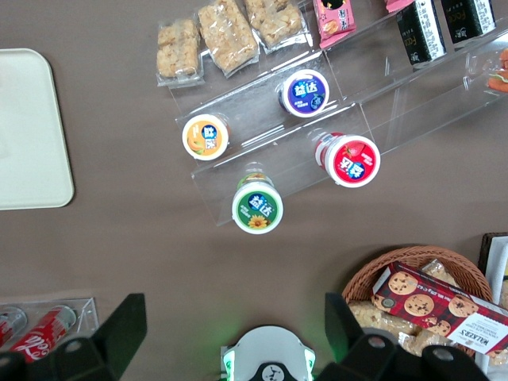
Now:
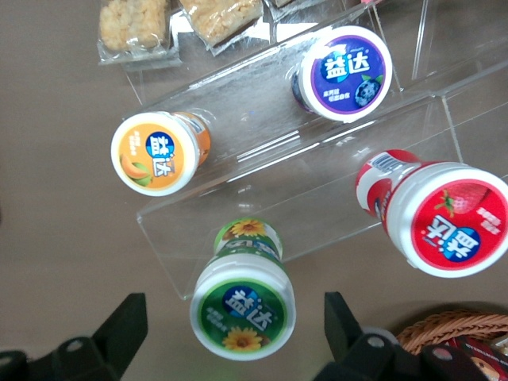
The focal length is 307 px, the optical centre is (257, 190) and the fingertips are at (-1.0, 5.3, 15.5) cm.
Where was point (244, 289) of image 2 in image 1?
[258, 195]
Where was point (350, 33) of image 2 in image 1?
[307, 73]
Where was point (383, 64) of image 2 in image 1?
[324, 88]
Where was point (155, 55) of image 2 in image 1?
[192, 79]
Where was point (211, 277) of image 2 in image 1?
[242, 190]
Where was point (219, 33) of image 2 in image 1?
[232, 65]
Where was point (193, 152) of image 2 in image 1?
[226, 136]
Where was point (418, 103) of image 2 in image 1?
[346, 107]
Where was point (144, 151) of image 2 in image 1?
[200, 135]
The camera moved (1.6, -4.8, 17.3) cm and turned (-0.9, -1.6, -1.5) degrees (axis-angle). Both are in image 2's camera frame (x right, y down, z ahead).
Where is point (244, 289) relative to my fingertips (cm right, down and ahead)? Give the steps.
In image 1: (258, 195)
Lens distortion: small
Corrected for the turn = (258, 195) rotated by (0.9, 1.6, 1.5) degrees = (267, 190)
Parallax in y = 190 − 289 = -99 px
Pixels from centre = 190 − 190 = 0 px
Depth = (focal length × move down − pixels from centre × move ahead) / parallax = (307 × (-4.8) − 0 × 17.3) / (-99) = (-1473.6 − 0) / (-99) = -1473.6 / (-99) = 14.9 cm
Right of the camera = (x − centre x) × depth / focal length = (244 − 257) × 14.9 / 307 = -0.6 cm
Down from the camera = (y − centre y) × depth / focal length = (289 − 190) × 14.9 / 307 = 4.8 cm
Offset = (right, down, depth) − fingertips = (-0.6, 4.8, 14.9) − (-1.0, 5.3, 15.5) = (0.4, -0.5, -0.6) cm
Is that point where the fingertips would close? yes
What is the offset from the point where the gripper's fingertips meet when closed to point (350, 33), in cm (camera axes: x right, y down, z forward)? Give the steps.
In image 1: (307, 73)
Lens distortion: small
Corrected for the turn = (307, 73) rotated by (0.9, 1.6, 1.5) degrees = (319, 68)
Parallax in y = 68 − 33 = 35 px
Pixels from centre = 68 − 190 = -122 px
Depth = (focal length × move down − pixels from centre × move ahead) / parallax = (307 × (-4.8) − (-122) × 17.3) / 35 = (-1473.6 − (-2110.6)) / 35 = 637 / 35 = 18.2 cm
Right of the camera ≈ 5.6 cm
Down from the camera ≈ -9.4 cm
Offset = (right, down, depth) − fingertips = (5.6, -9.4, 18.2) − (-1.0, 5.3, 15.5) = (6.6, -14.7, 2.7) cm
Is that point where the fingertips would close? no
